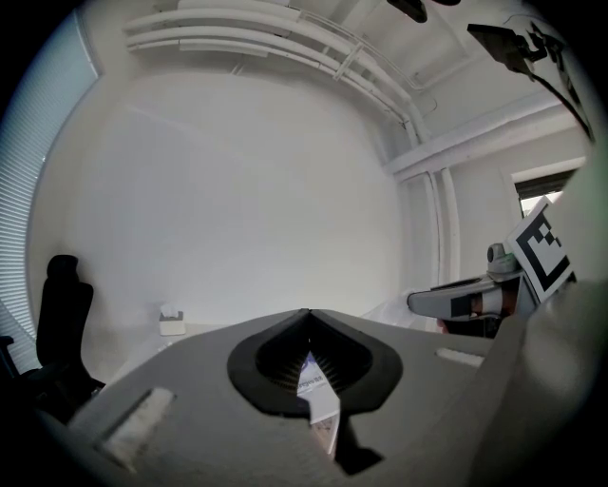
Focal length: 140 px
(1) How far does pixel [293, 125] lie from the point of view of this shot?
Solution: Around 34.8 inches.
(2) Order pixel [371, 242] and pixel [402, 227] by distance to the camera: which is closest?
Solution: Pixel [371, 242] is closest.
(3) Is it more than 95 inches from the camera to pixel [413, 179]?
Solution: nope
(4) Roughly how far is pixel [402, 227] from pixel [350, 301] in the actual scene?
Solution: The distance is about 37.2 inches.
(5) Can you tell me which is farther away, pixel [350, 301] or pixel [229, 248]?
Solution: That would be pixel [350, 301].
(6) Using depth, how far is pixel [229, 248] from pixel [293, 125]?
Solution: About 37.9 inches apart.
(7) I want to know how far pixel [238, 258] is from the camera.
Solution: Approximately 26.9 inches.
